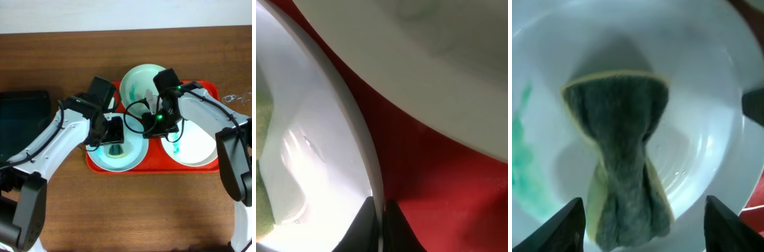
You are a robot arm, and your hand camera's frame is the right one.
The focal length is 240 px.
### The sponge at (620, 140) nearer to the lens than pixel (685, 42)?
yes

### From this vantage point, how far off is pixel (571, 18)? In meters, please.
0.121 meters

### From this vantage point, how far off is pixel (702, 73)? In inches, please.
5.9 inches

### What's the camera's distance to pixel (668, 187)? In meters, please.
0.171 meters

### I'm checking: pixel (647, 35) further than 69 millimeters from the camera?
yes

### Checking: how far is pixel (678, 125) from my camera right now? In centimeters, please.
15.7 centimeters

